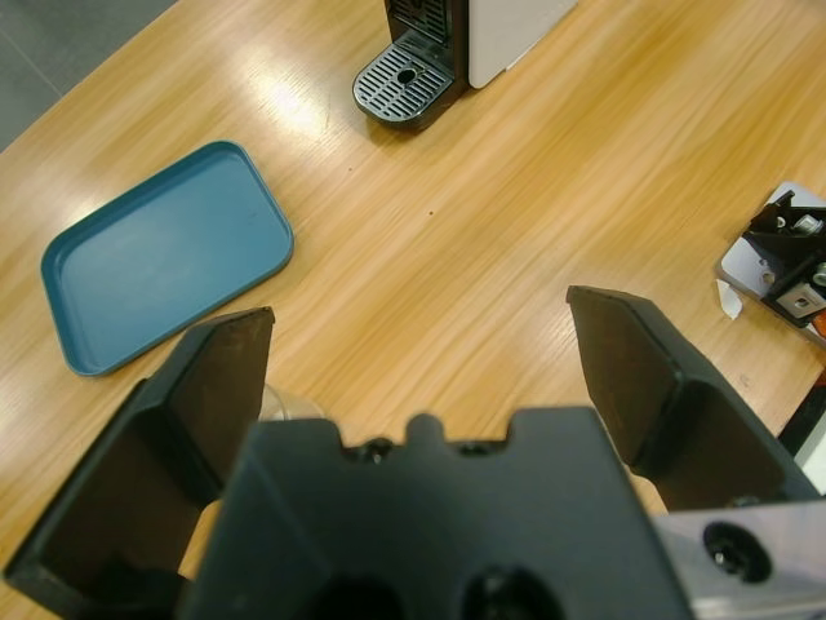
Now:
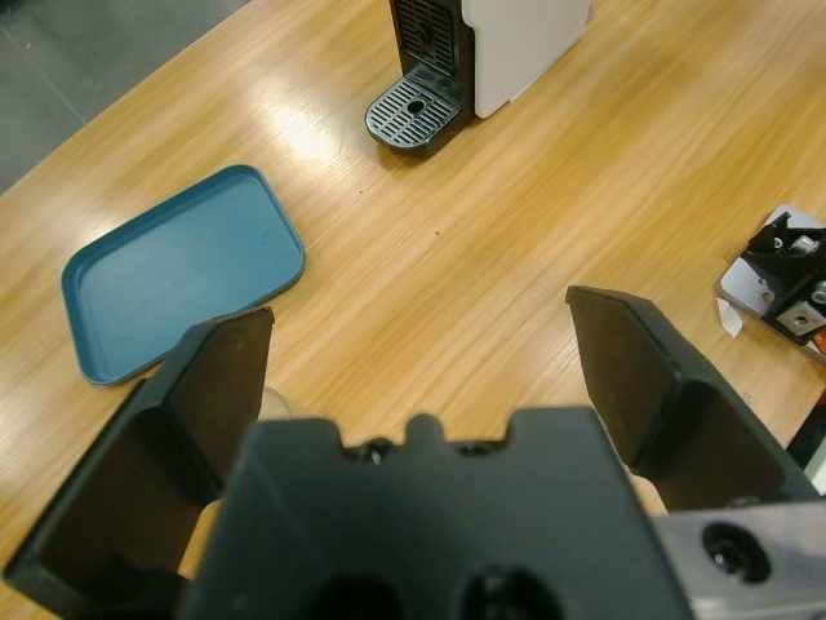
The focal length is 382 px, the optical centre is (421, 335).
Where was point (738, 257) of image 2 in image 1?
[740, 237]
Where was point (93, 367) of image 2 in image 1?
[79, 357]
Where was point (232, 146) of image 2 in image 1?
[214, 120]
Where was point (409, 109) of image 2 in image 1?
[399, 79]
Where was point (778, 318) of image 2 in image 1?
[778, 300]
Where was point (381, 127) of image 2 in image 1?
[370, 98]
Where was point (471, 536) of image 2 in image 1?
on the gripper
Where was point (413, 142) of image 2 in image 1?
[404, 115]
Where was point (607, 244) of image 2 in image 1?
[606, 224]
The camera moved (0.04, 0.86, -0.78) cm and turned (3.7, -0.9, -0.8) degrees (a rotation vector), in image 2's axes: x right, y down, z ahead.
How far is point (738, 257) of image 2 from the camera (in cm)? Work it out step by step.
Match in image 1: (740, 237)
Lens distortion: small
Corrected for the turn = (740, 237) rotated by (-3.7, 0.9, 0.8) degrees = (747, 266)
Shift in x = 747 - 738 = 9 px, too small to triangulate
Depth by eye ≈ 32.3 cm
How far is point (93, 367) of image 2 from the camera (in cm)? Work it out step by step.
Match in image 1: (79, 357)
Lens distortion: small
Corrected for the turn = (79, 357) rotated by (-3.7, 0.9, 0.8) degrees = (87, 377)
Shift in y = 377 - 367 = 10 px
Pixels from centre = 377 - 335 = 42 px
Depth = (focal length × move down - pixels from centre × move ahead) / shift = (382 × 0.86 - 42 × (-0.78)) / 10 = (328.52 - (-32.76)) / 10 = 361.28 / 10 = 36.1 cm
